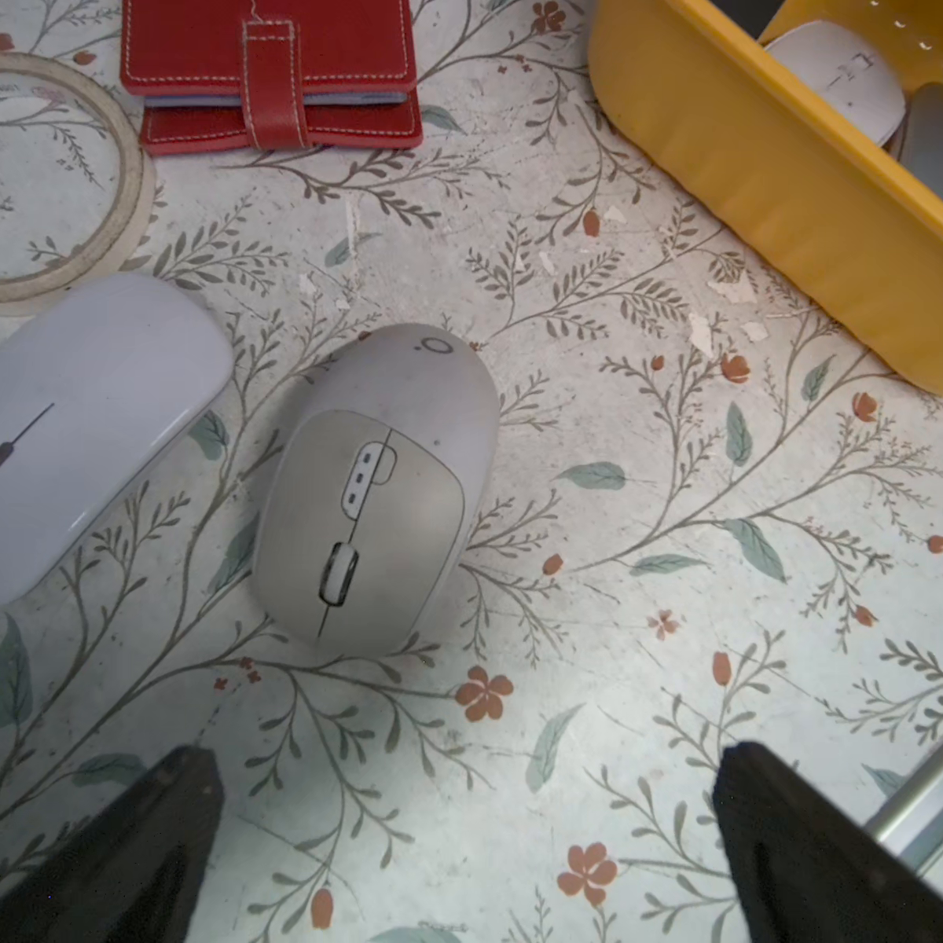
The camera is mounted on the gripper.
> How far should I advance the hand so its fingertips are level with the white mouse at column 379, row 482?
Around 2.8 in to go.
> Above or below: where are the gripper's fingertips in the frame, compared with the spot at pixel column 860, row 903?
In the frame, the gripper's fingertips are above the spot at pixel column 860, row 903.
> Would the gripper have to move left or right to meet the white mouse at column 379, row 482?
The white mouse at column 379, row 482? left.
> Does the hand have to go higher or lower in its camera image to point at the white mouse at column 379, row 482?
Up, toward the white mouse at column 379, row 482.
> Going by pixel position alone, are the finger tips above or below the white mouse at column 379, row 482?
The finger tips appear below the white mouse at column 379, row 482 in the frame.
